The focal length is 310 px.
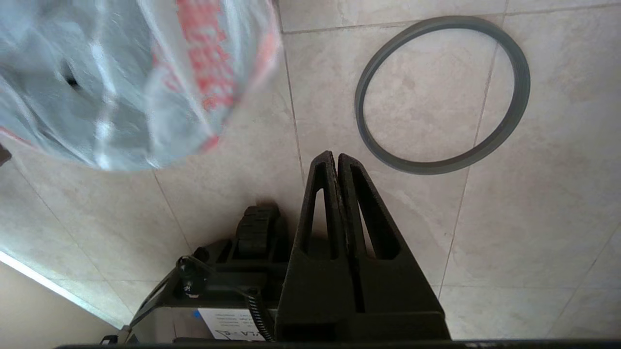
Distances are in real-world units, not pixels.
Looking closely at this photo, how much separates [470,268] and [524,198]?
21.4 centimetres

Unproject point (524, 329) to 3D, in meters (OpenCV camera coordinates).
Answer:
(0.560, 0.407, 0.820)

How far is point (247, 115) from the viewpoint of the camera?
0.523 meters

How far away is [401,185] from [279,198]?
0.239 m

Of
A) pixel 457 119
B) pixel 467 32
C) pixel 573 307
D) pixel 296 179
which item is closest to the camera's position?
pixel 467 32

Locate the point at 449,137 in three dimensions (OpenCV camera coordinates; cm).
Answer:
(22.9, -6.4, 52.3)

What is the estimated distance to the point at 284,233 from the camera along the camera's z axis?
0.623 metres

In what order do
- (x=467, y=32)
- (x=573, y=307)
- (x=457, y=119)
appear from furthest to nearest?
1. (x=573, y=307)
2. (x=457, y=119)
3. (x=467, y=32)

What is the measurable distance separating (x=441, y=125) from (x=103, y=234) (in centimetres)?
79.3

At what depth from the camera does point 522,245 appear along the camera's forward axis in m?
0.648

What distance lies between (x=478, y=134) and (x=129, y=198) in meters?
0.691

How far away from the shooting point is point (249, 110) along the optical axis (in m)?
0.517

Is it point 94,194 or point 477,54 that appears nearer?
point 477,54

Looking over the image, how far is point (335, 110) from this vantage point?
1.670 ft

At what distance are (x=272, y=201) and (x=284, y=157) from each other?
112 mm

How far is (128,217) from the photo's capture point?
70.7cm

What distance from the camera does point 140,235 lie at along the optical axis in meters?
0.742

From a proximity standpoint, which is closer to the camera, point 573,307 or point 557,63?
point 557,63

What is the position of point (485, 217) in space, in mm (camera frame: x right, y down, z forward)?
(343, 82, 616)

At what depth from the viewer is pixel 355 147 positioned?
550mm

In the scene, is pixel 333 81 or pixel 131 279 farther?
pixel 131 279

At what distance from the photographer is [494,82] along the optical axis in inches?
18.24

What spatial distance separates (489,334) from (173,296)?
828mm
